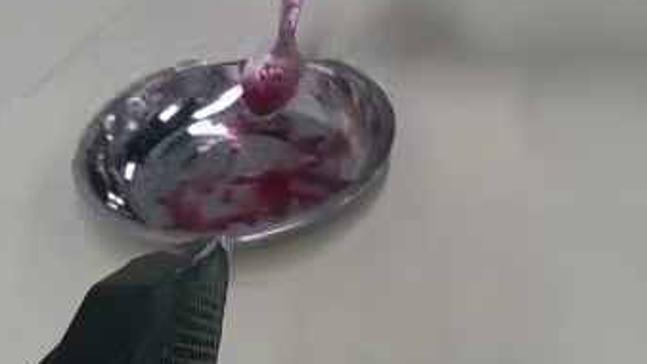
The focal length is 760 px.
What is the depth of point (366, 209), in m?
0.326
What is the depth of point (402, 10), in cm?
46.0
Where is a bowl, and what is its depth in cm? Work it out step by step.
Pixel: (175, 161)
Edge pixels: (77, 153), (389, 153)
Apparent size = 389 − 77 = 312 px
Actual size ≈ 13.4 cm
Depth = focal length × actual size / apparent size = 760 × 13.4 / 312 = 32.6 cm
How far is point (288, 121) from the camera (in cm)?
36.7
